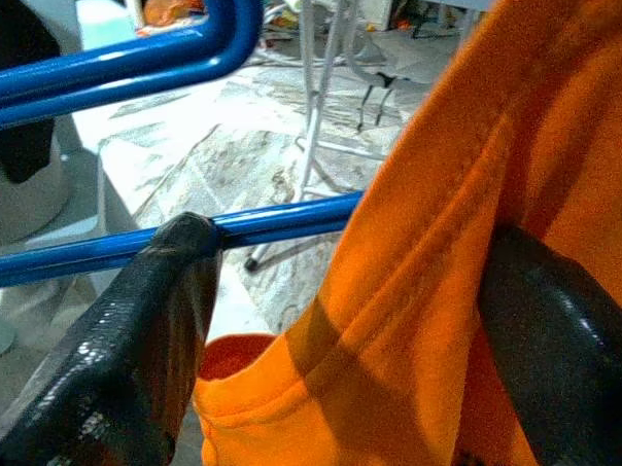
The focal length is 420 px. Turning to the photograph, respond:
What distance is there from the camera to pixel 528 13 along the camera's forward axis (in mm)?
62

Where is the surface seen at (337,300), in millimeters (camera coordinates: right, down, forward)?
(6, 15, 93)

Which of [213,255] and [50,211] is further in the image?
[50,211]

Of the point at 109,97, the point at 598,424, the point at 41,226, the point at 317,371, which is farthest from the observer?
the point at 41,226

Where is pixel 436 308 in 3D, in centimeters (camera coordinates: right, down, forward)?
(2.7, 1.6, 8.8)

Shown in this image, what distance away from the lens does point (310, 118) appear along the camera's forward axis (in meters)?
1.037

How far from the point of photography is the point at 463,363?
9.3cm

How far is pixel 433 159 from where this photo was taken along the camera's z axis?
76 mm

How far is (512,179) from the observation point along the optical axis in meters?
0.083

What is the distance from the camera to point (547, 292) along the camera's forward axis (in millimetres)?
69

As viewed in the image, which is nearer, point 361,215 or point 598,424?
point 598,424

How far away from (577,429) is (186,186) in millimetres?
1201

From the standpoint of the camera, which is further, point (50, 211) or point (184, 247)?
point (50, 211)

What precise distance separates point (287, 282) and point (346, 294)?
0.920 meters

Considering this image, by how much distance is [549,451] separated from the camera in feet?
0.217

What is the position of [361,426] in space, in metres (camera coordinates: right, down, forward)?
(0.014, 0.051, 0.111)

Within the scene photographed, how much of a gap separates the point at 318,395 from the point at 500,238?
0.062 metres

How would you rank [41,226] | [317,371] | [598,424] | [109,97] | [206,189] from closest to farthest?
1. [598,424]
2. [109,97]
3. [317,371]
4. [41,226]
5. [206,189]

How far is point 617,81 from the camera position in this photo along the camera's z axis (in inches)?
2.79

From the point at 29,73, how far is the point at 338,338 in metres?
0.084

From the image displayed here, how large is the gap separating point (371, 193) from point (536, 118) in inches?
1.30

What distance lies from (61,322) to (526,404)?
1.037 meters

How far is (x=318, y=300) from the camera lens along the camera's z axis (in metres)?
0.100
